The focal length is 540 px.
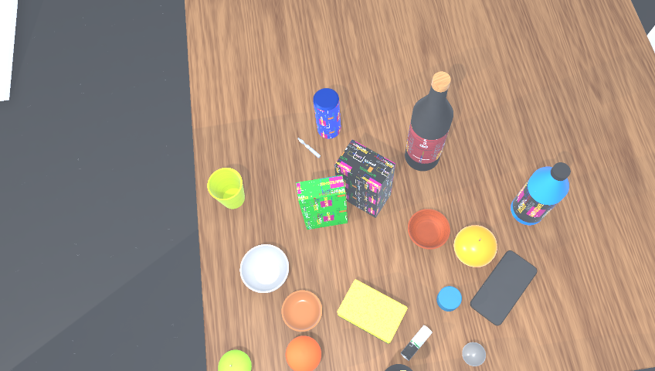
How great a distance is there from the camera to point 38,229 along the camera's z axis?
2043mm

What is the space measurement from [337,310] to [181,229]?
1.128m

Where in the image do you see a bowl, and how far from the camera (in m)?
[301, 311], 1.071 m

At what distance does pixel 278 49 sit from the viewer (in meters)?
1.313

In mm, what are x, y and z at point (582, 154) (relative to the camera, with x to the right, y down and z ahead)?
(549, -67, 1168)

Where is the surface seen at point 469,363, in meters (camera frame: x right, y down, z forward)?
(0.261, 0.328, 0.997)

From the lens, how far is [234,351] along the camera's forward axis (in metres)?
1.012

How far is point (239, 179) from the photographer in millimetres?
1123

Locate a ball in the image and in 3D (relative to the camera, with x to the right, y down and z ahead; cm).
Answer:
[303,354], at (-4.4, 30.5, 98.0)

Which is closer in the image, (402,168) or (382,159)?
(382,159)

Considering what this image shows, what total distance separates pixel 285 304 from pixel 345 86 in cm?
51.9

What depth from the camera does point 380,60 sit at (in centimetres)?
128.5

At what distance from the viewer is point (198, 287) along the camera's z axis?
6.321ft

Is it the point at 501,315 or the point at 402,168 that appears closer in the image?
the point at 501,315

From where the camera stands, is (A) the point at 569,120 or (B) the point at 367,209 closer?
(B) the point at 367,209

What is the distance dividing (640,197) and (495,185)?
0.970 feet

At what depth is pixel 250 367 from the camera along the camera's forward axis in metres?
1.009

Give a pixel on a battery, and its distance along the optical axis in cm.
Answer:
(416,342), 102.1 cm

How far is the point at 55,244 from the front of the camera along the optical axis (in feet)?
6.616

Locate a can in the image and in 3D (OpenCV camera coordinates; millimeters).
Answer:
(327, 113), at (1, -147, 1104)

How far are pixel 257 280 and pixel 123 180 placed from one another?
3.976ft
